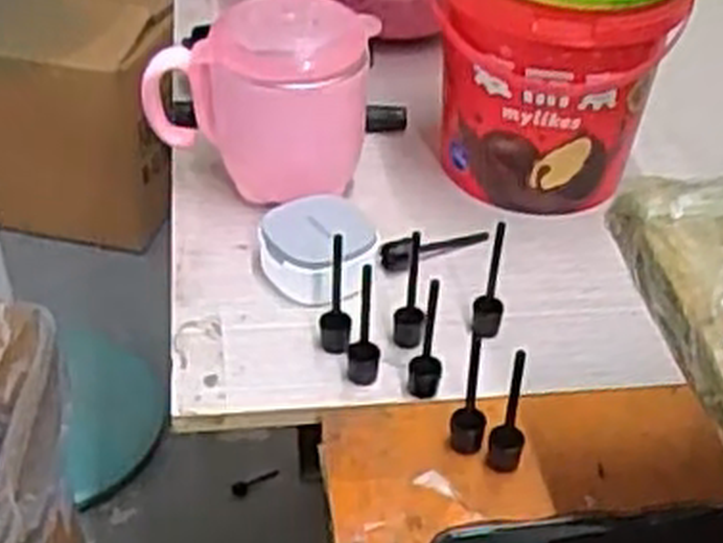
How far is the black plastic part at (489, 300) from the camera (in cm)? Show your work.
Endpoints: (497, 224), (489, 339)
True span ≈ 5.5 cm
Span in pixels = √((497 − 489)² + (339 − 224)²) = 115 px
Focal length ≈ 1110 px
Depth = focal length × true span / span in pixels = 1110 × 5.5 / 115 = 53.1 cm
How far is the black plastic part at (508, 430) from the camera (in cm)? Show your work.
Endpoints: (526, 353), (493, 471)
True span ≈ 5.1 cm
Span in pixels = √((526 − 493)² + (471 − 353)²) = 123 px
Depth = focal length × true span / span in pixels = 1110 × 5.1 / 123 = 46.0 cm
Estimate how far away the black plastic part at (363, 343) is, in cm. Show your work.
Endpoints: (363, 266), (363, 387)
True span ≈ 5.3 cm
Span in pixels = 387 − 266 = 121 px
Depth = focal length × true span / span in pixels = 1110 × 5.3 / 121 = 48.6 cm
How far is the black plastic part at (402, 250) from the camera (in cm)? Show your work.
Endpoints: (379, 261), (487, 231)
True span ≈ 5.9 cm
Span in pixels = √((487 − 379)² + (261 − 231)²) = 112 px
Depth = focal length × true span / span in pixels = 1110 × 5.9 / 112 = 58.5 cm
